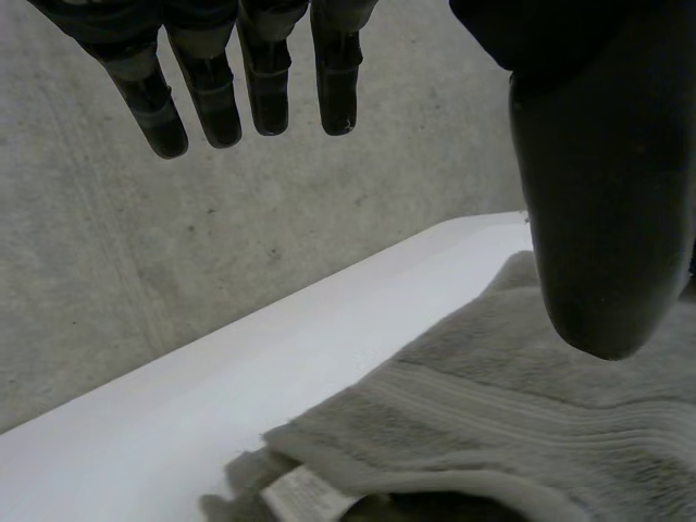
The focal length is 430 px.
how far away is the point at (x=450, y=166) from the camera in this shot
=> 79.2 centimeters
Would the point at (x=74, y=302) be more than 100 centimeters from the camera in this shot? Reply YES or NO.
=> NO
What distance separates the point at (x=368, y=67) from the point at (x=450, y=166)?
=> 23.4 centimeters
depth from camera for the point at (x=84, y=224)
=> 48.2 centimeters
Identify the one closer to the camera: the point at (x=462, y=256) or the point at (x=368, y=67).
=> the point at (x=462, y=256)
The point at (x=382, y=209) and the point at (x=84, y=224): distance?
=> 42.5 centimeters
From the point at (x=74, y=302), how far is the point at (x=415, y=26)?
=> 67.8 centimeters
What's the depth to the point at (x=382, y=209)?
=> 70.9 centimeters
